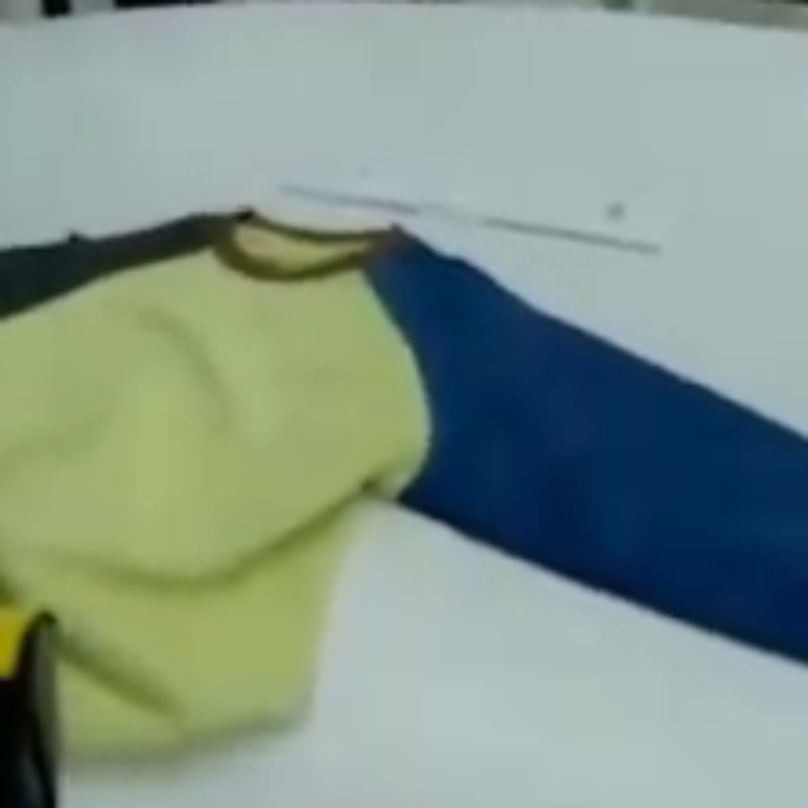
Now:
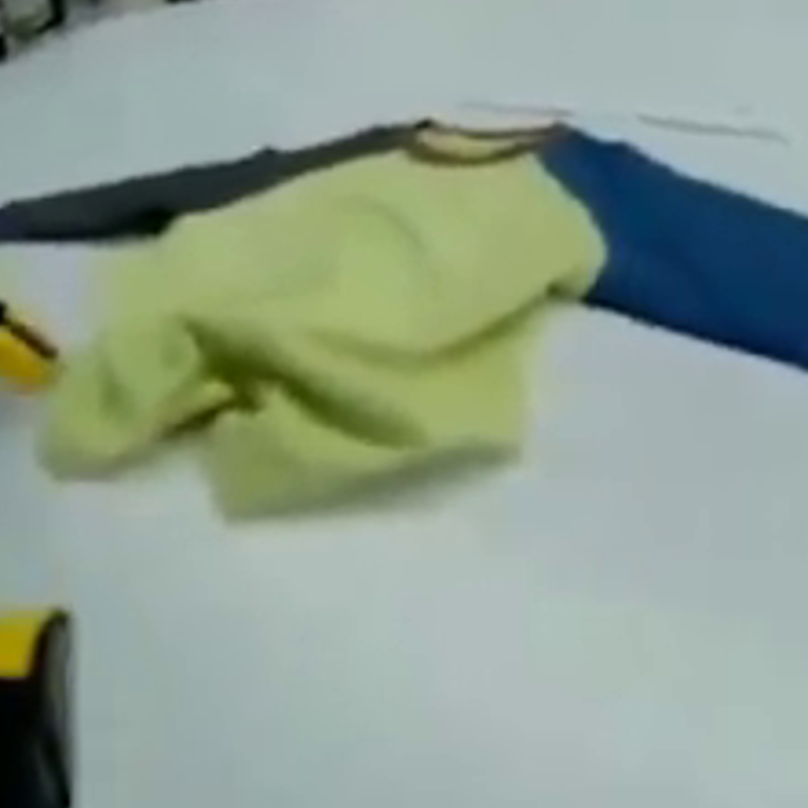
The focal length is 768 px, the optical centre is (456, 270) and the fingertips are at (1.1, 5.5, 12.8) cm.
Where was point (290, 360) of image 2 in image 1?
[32, 589]
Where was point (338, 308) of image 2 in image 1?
[112, 496]
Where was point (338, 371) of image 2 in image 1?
[88, 606]
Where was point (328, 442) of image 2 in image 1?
[84, 696]
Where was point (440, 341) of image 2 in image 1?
[219, 561]
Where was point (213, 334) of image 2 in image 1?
out of view
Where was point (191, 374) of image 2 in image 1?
out of view
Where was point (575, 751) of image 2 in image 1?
out of view
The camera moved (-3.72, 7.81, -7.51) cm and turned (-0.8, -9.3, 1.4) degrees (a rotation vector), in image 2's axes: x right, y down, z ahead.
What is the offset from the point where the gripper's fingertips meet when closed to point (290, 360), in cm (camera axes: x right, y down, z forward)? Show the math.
In image 1: (32, 589)
Lens distortion: too large to triangulate
Depth by eye: about 33.2 cm
Right of the camera: about -7.3 cm
Down from the camera: about 4.0 cm
From the fingertips = (right, down, depth) - fingertips = (-7.3, 4.0, 33.2) - (1.1, 5.5, 12.8) = (-8.4, -1.5, 20.4) cm
Between the fingers? no
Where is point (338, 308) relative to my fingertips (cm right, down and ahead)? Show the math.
In image 1: (112, 496)
Lens distortion: too large to triangulate
Depth by eye: about 37.3 cm
Right of the camera = (x - centre x) * depth / focal length = (338 - 456) * 37.3 / 768 = -5.7 cm
Down from the camera = (y - centre y) * depth / focal length = (308 - 270) * 37.3 / 768 = 1.8 cm
From the fingertips = (right, down, depth) - fingertips = (-5.7, 1.8, 37.3) - (1.1, 5.5, 12.8) = (-6.8, -3.7, 24.5) cm
Between the fingers? no
